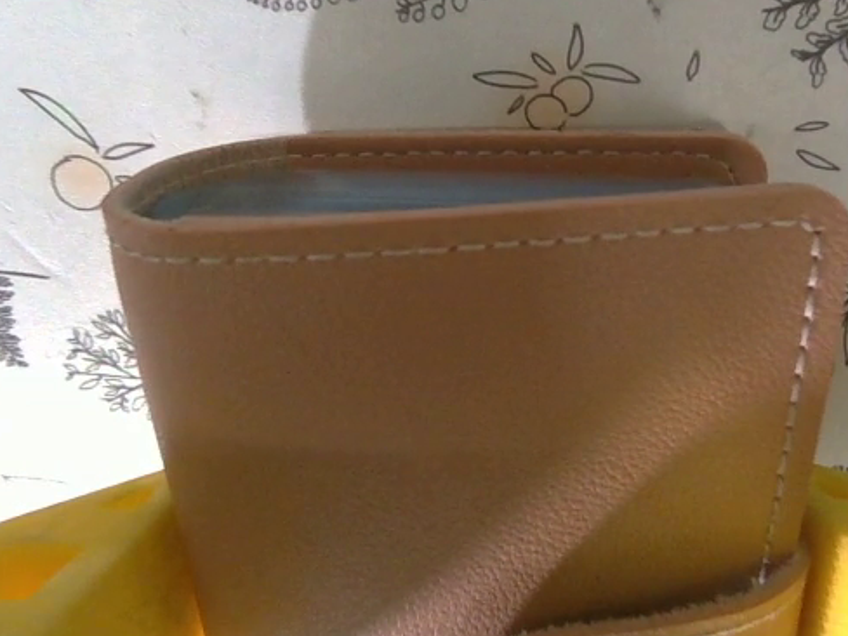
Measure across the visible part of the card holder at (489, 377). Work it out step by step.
Actual span ≈ 6.3 cm
Edge pixels: (146, 393), (828, 393)
Span in pixels = 828 - 146 = 682 px
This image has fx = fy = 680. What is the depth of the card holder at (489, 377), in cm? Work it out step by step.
Distance = focal length * actual span / span in pixels = 680 * 6.3 / 682 = 6.3 cm
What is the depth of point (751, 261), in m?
0.056
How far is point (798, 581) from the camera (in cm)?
6.9
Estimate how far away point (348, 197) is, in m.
0.074
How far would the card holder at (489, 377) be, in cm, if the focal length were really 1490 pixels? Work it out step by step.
Distance = focal length * actual span / span in pixels = 1490 * 6.3 / 682 = 13.8 cm
